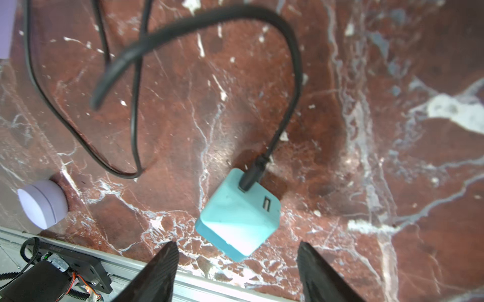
(1) If the end effector wanted to touch the small teal cube charger at pixel (237, 221), how should it shift along each of its own axes (cm)? Just the number. Count right and up and forward as positive.
Solution: 0.0, 1.2, 0.7
